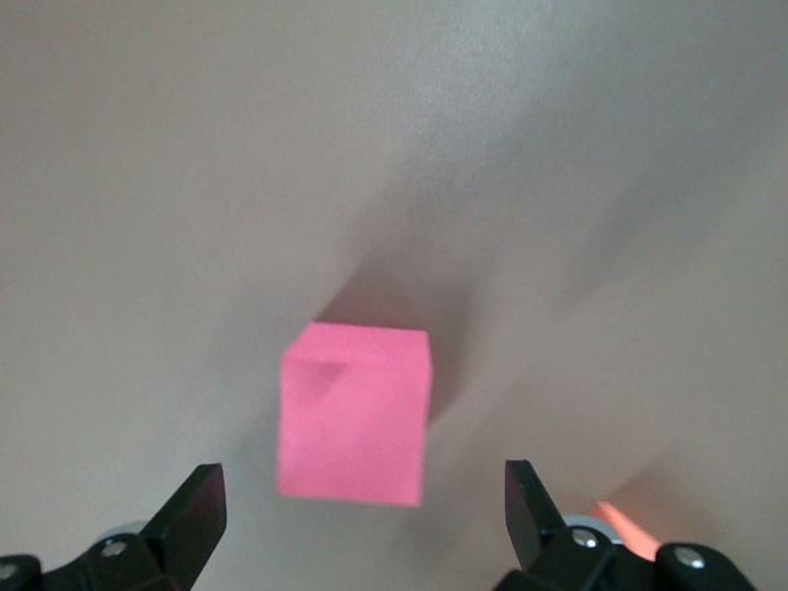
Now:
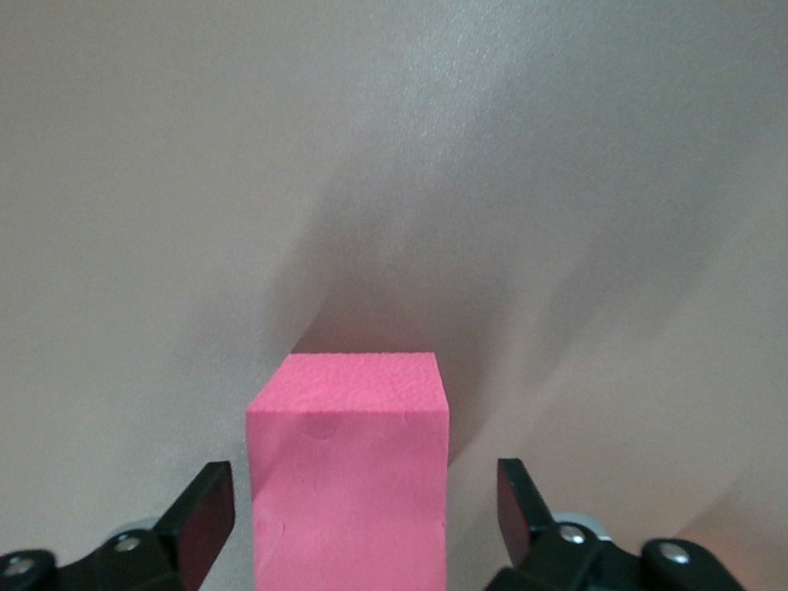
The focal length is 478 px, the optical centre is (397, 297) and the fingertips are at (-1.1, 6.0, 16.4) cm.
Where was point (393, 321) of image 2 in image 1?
[396, 304]
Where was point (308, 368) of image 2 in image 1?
[327, 334]
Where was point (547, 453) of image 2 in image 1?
[508, 421]
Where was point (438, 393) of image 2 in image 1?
[425, 359]
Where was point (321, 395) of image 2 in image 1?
[337, 353]
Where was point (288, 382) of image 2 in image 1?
[312, 342]
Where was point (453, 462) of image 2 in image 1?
[434, 420]
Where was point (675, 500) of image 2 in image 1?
[611, 464]
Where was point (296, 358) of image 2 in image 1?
[317, 327]
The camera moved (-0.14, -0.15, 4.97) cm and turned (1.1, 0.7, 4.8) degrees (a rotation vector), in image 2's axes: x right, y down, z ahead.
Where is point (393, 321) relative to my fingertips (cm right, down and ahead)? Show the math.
Match in image 1: (396, 304)
Lens distortion: small
Without the rotation = (396, 304) rotated by (-1.1, -0.7, -4.8) degrees = (391, 313)
Parallax in y = 313 - 321 = -8 px, too small to triangulate
Estimated depth: about 19.0 cm
Right of the camera = (x - centre x) * depth / focal length = (393 - 397) * 19.0 / 478 = -0.2 cm
Down from the camera = (y - centre y) * depth / focal length = (321 - 297) * 19.0 / 478 = 1.0 cm
Offset = (right, down, depth) - fingertips = (-0.2, 1.0, 19.0) - (-1.1, 6.0, 16.4) = (0.9, -5.0, 2.6) cm
Between the fingers? no
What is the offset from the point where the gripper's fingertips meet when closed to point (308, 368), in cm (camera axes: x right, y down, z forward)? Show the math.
Match in image 1: (327, 334)
Lens distortion: small
Without the rotation = (327, 334) rotated by (-1.1, -0.7, -4.8) degrees = (325, 349)
Parallax in y = 349 - 368 = -19 px
Pixels from centre = 349 - 297 = 52 px
Depth = (focal length * move down - pixels from centre * move ahead) / parallax = (478 * (-0.15) - 52 * 4.97) / (-19) = (-71.7 - 258.44) / (-19) = -330.14 / (-19) = 17.4 cm
Right of the camera = (x - centre x) * depth / focal length = (308 - 397) * 17.4 / 478 = -3.2 cm
Down from the camera = (y - centre y) * depth / focal length = (368 - 297) * 17.4 / 478 = 2.6 cm
Offset = (right, down, depth) - fingertips = (-3.2, 2.6, 17.4) - (-1.1, 6.0, 16.4) = (-2.1, -3.4, 1.0) cm
Between the fingers? no
